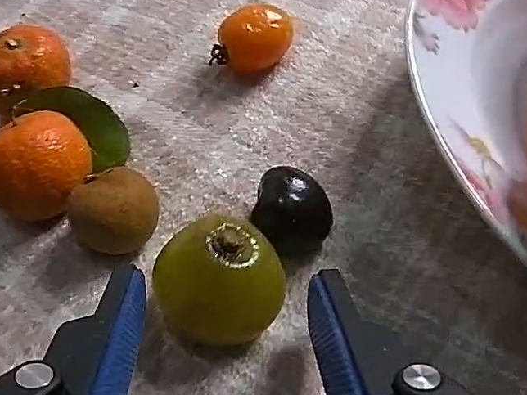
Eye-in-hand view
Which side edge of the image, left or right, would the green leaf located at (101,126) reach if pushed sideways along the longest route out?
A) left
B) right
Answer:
B) right
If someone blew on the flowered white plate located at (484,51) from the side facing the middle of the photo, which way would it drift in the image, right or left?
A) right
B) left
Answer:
A) right
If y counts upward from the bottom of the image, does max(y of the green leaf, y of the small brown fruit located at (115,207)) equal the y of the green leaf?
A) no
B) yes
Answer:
B) yes
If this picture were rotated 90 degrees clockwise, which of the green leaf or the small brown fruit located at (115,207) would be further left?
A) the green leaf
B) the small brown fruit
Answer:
B) the small brown fruit
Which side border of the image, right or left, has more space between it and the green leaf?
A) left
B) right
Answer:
B) right
